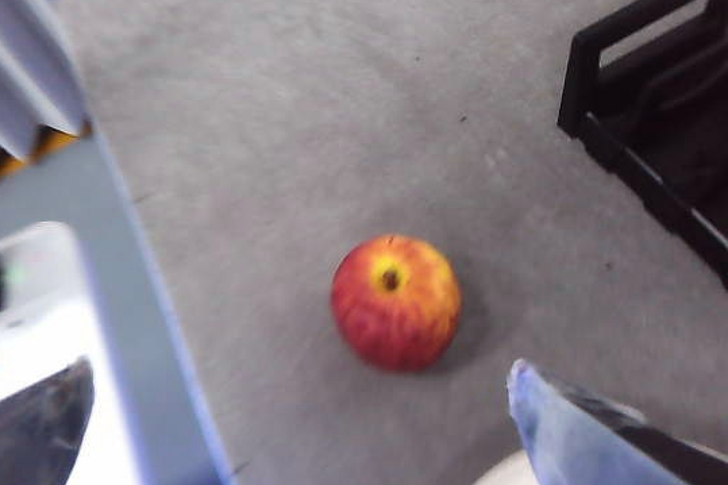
Input: Suppose the image is cut down the middle and the two halves trade places. Would the rack at (661, 141) then sit in the left-hand half?
A: no B: yes
Output: B
Input: If the rack at (661, 141) were pushed directly away from the centre of the photo, which way would it move in the image, left or right?
A: left B: right
Output: B
